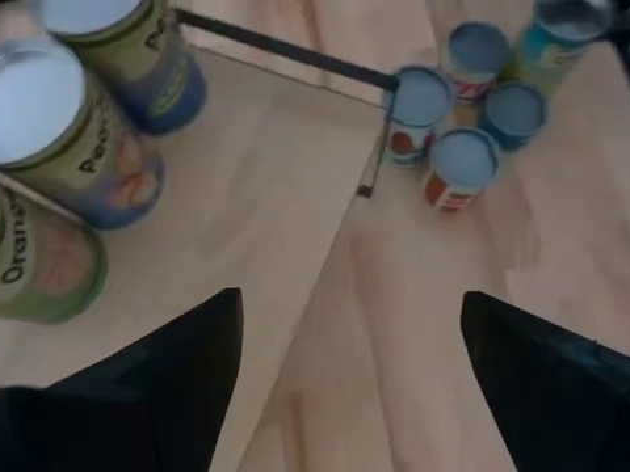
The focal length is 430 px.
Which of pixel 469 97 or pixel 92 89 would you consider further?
pixel 469 97

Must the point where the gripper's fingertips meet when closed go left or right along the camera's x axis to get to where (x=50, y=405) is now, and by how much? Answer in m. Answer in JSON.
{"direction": "left", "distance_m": 0.037}

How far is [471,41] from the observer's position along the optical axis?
1.397 feet

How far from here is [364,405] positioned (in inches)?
14.79

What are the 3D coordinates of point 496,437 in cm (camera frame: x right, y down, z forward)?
(15.9, 17.6, 36.2)

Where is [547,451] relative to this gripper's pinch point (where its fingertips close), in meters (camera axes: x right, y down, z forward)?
(0.029, 0.018, -0.035)

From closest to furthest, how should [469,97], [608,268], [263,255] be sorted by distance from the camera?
[263,255]
[608,268]
[469,97]

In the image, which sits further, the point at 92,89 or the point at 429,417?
the point at 429,417

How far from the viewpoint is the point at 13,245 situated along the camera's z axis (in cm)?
19.8

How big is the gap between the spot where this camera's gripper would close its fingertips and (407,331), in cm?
30.2

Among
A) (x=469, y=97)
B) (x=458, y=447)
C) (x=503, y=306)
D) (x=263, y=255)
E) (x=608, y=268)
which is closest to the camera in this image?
(x=503, y=306)

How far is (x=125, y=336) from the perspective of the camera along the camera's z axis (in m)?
0.259

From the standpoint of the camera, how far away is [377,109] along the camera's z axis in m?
0.298

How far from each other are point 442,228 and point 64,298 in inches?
12.89

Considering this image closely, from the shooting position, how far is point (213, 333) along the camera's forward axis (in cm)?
8.0

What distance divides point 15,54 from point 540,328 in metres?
0.251

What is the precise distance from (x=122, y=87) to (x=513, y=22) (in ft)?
1.488

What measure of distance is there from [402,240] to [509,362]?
0.339 metres

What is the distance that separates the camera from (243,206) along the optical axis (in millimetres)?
280

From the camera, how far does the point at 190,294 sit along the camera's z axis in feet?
0.868

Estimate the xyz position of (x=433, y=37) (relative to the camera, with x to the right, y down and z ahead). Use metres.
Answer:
(0.139, -0.231, 0.492)

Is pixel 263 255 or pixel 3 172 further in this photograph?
pixel 263 255

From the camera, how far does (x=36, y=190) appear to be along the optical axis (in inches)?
8.68

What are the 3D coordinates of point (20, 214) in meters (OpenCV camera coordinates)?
(-0.135, -0.010, 0.196)

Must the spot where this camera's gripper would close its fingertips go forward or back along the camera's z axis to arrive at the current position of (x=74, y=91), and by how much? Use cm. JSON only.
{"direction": "forward", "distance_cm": 9.2}

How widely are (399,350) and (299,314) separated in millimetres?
167

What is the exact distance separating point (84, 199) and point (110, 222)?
33 millimetres
